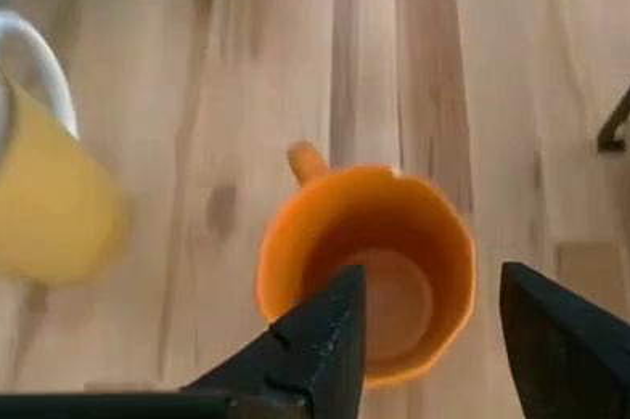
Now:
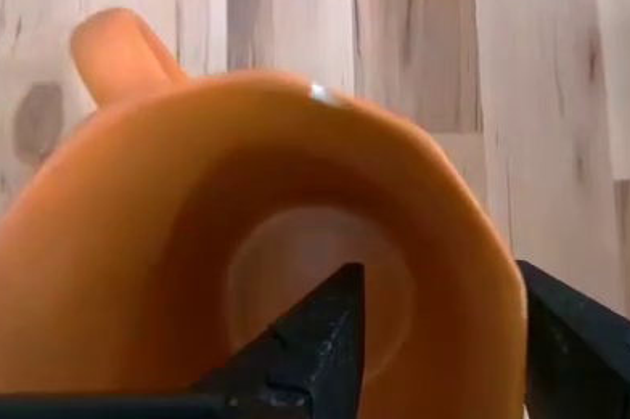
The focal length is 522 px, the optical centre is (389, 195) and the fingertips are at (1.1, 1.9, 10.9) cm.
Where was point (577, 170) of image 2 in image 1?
[531, 238]
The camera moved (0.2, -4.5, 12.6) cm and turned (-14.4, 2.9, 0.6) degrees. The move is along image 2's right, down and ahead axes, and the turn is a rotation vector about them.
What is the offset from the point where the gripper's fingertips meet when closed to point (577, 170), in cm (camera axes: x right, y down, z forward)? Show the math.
Match in image 1: (531, 238)
Lens distortion: small
Without the rotation = (531, 238) rotated by (14.4, -2.9, -0.6) degrees = (504, 105)
Shift in x = 504 − 577 = -73 px
Pixels from centre = 504 − 389 = 115 px
Depth = (focal length × move right − pixels from centre × move ahead) ÷ shift = (522 × 0.2 − 115 × 12.6) ÷ (-73) = (104.4 − 1449) ÷ (-73) = -1344.6 ÷ (-73) = 18.4 cm
Right of the camera = (x − centre x) × depth ÷ focal length = (577 − 389) × 18.4 ÷ 522 = 6.6 cm
Down from the camera = (y − centre y) × depth ÷ focal length = (170 − 195) × 18.4 ÷ 522 = -0.9 cm
Offset = (right, down, depth) − fingertips = (6.6, -0.9, 18.4) − (1.1, 1.9, 10.9) = (5.5, -2.8, 7.5) cm
Is that point where the fingertips would close? no
